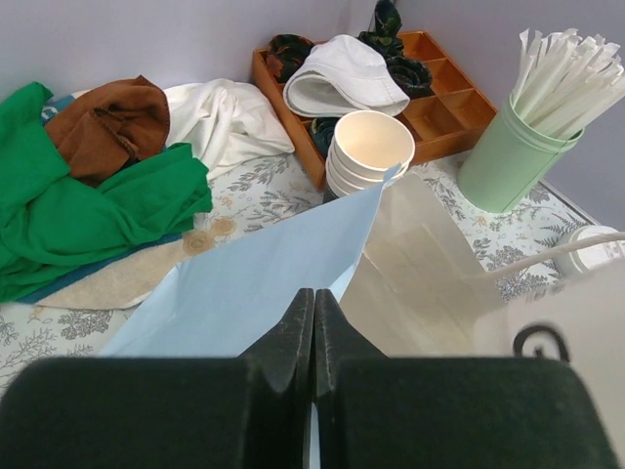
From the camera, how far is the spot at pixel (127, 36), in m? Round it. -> 0.51 meters.
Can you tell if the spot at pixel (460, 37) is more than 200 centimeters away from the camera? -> No.
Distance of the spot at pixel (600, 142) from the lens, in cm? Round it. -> 66 centimeters.
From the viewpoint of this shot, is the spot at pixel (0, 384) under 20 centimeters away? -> No.
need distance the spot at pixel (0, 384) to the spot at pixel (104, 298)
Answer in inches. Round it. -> 5 inches.
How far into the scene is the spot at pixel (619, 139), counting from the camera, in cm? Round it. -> 64 centimeters.
